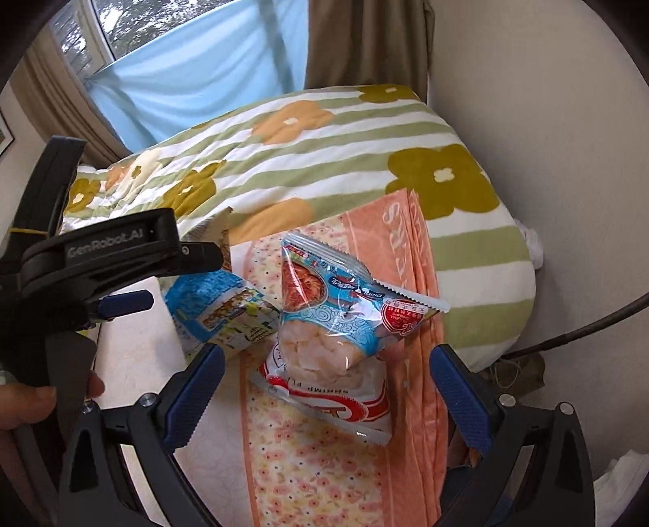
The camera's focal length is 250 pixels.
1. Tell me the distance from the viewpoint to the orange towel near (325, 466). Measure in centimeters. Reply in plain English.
I'd say 14.2 centimetres.
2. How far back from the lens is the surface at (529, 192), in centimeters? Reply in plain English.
Close to 46.3 centimetres.
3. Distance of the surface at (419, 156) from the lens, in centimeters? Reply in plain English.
52.1 centimetres, roughly.
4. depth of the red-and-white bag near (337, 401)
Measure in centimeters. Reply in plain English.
Somewhere near 13.0 centimetres.
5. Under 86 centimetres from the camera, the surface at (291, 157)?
Yes
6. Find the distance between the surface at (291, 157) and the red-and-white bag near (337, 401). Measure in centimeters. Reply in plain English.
About 61.8 centimetres, straight-line.
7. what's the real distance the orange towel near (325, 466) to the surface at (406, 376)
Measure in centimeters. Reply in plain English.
Approximately 9.2 centimetres.
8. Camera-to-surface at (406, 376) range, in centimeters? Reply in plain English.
It's 13.9 centimetres away.
